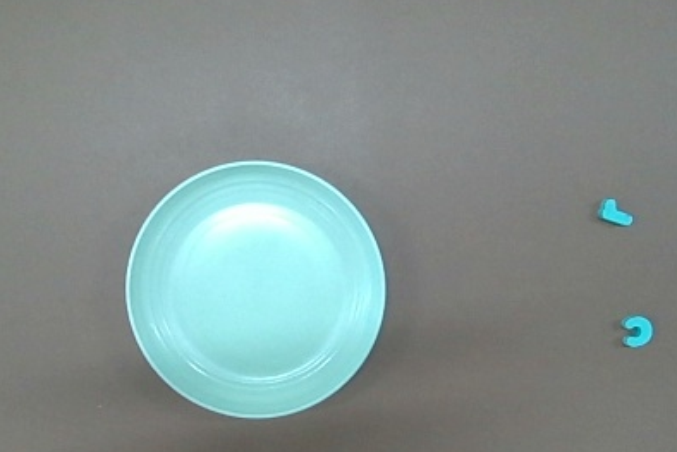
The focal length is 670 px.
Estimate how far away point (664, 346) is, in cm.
54.0
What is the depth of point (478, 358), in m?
0.540
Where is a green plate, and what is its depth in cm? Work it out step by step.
Pixel: (256, 265)
Edge pixels: (128, 289), (384, 289)
Apparent size = 384 - 128 = 256 px
Actual size ≈ 19.4 cm
Depth = focal length × actual size / apparent size = 670 × 19.4 / 256 = 50.8 cm
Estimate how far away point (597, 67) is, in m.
0.509
